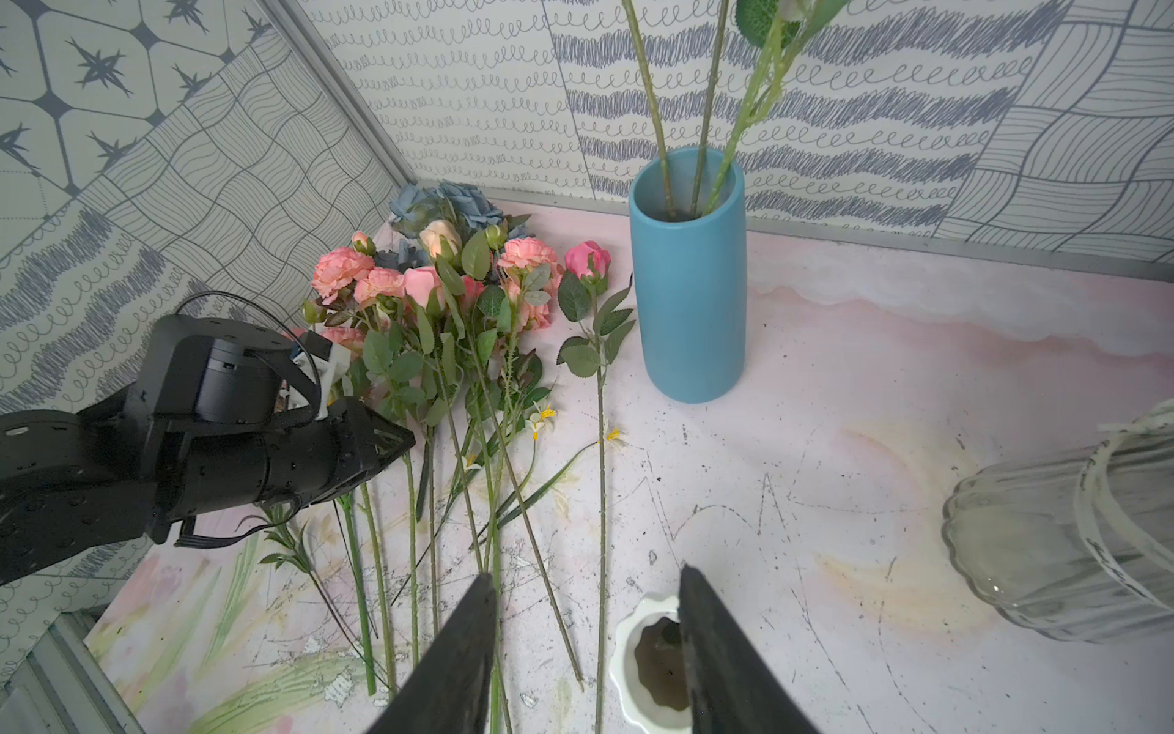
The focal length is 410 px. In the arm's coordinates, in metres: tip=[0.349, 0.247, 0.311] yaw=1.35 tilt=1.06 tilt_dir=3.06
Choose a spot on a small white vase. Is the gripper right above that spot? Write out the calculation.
Small white vase: at (658, 607)
Spot straight below the gripper: (643, 621)
Error right in the picture ≈ 0.007 m
Error up in the picture ≈ 0.005 m
Picture right, in the arm's axes = (cos(yaw), sin(yaw)) = (cos(1.35), sin(1.35)) = (0.219, 0.976)
Picture up, in the arm's axes = (-sin(yaw), cos(yaw)) = (-0.976, 0.219)
Move = error right * picture right + error up * picture up = 0.007 * (0.219, 0.976) + 0.005 * (-0.976, 0.219) = (-0.003, 0.008) m
New position = tip + move = (0.349, 0.247) + (-0.003, 0.008) = (0.346, 0.255) m
Distance to move = sqrt((-0.003)^2 + 0.008^2) = 0.009 m
Lined up (within 0.02 m)? 0.009 < 0.02, so yes
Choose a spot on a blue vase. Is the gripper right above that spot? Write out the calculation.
Blue vase: at (686, 255)
Spot straight below the gripper: (643, 621)
Error right in the picture ≈ 0.043 m
Error up in the picture ≈ 0.182 m
Picture right, in the arm's axes = (cos(yaw), sin(yaw)) = (cos(1.35), sin(1.35)) = (0.219, 0.976)
Picture up, in the arm's axes = (-sin(yaw), cos(yaw)) = (-0.976, 0.219)
Move = error right * picture right + error up * picture up = 0.043 * (0.219, 0.976) + 0.182 * (-0.976, 0.219) = (-0.168, 0.082) m
New position = tip + move = (0.349, 0.247) + (-0.168, 0.082) = (0.181, 0.329) m
Distance to move = sqrt((-0.168)^2 + 0.082^2) = 0.187 m
Lined up (within 0.02 m)? 0.187 >= 0.02, so no
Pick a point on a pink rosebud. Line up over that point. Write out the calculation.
Pink rosebud: at (584, 255)
Spot straight below the gripper: (643, 621)
Error right in the picture ≈ -0.057 m
Error up in the picture ≈ 0.348 m
Picture right, in the arm's axes = (cos(yaw), sin(yaw)) = (cos(1.35), sin(1.35)) = (0.219, 0.976)
Picture up, in the arm's axes = (-sin(yaw), cos(yaw)) = (-0.976, 0.219)
Move = error right * picture right + error up * picture up = -0.057 * (0.219, 0.976) + 0.348 * (-0.976, 0.219) = (-0.352, 0.021) m
New position = tip + move = (0.349, 0.247) + (-0.352, 0.021) = (-0.003, 0.268) m
Distance to move = sqrt((-0.352)^2 + 0.021^2) = 0.353 m
Lined up before the move (within 0.02 m)? 0.353 >= 0.02, so no
